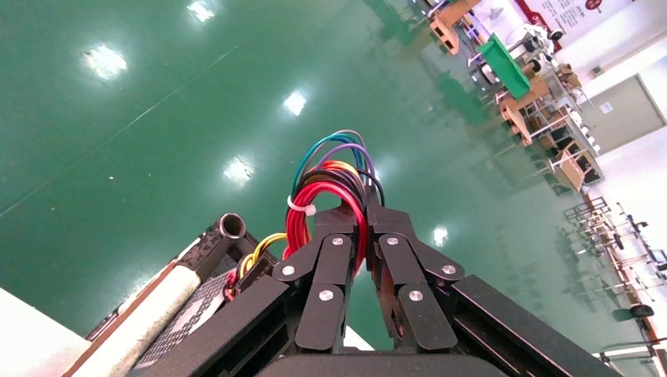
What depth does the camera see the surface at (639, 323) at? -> 128.9 in
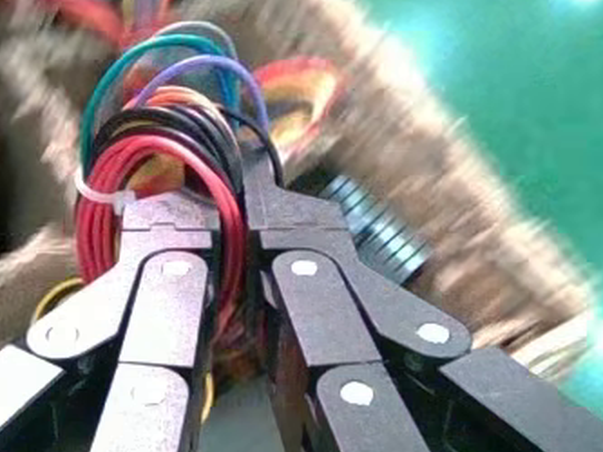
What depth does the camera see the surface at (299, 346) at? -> 3.9 in
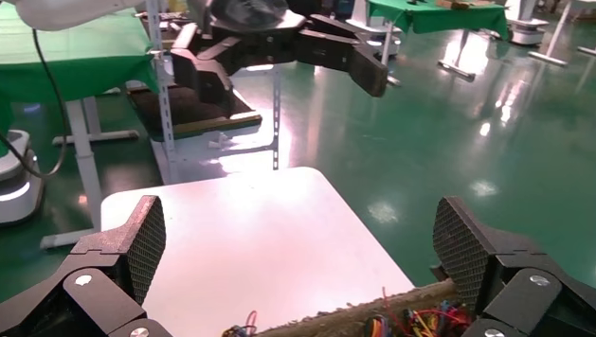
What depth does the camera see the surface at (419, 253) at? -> 72.5 in
